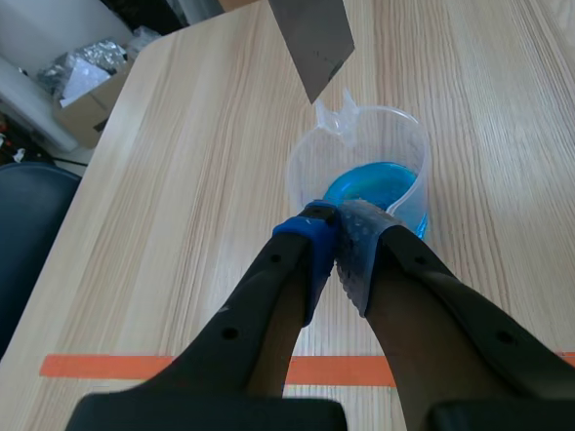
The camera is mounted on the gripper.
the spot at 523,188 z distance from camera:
27.6cm.
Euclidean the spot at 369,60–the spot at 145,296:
33.7cm.
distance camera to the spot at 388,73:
39.7cm.
